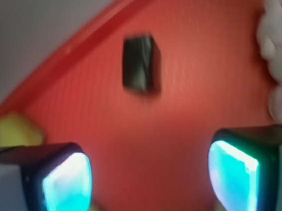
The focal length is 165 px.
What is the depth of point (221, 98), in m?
0.151
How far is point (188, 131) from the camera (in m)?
0.152
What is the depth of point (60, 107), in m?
0.165
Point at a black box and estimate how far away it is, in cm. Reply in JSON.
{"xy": [141, 64], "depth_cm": 11.1}
